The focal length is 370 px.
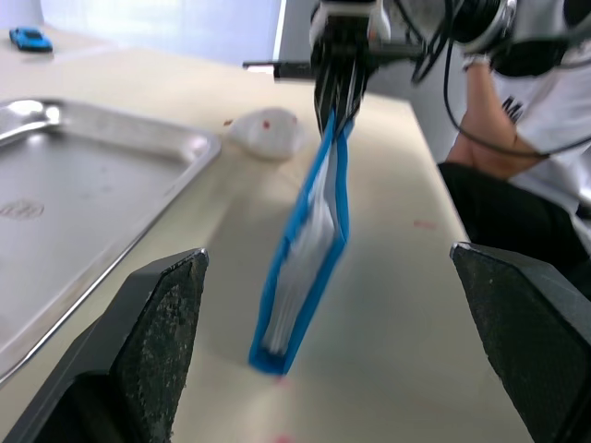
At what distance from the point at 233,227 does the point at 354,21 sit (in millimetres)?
175

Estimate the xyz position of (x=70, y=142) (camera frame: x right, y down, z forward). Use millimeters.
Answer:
(-220, -77, 350)

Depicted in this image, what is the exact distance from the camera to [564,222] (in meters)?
0.847

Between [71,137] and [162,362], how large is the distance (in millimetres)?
366

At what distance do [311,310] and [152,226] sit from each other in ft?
0.444

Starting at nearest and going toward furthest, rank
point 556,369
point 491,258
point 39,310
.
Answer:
point 556,369
point 491,258
point 39,310

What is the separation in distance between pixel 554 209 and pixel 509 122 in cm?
23.8

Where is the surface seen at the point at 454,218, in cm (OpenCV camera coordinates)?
(14.9, -0.3, 33.9)

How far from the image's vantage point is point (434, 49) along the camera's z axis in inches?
13.17

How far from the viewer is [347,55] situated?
0.268 m

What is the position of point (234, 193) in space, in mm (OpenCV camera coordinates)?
(-53, -24, 309)

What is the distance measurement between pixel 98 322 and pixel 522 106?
1.053 m

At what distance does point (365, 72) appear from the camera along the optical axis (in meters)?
0.279

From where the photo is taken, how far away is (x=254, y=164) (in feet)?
1.188

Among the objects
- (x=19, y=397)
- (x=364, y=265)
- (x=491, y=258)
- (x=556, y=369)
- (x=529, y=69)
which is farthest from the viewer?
(x=529, y=69)

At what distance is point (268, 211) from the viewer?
0.962 ft

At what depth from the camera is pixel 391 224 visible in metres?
0.312

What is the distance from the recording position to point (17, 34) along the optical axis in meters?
0.613

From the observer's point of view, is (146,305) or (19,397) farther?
(19,397)

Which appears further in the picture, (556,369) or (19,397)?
(19,397)

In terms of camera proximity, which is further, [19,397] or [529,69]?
[529,69]

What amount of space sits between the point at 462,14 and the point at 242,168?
253 millimetres

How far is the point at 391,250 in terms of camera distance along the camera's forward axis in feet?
0.912
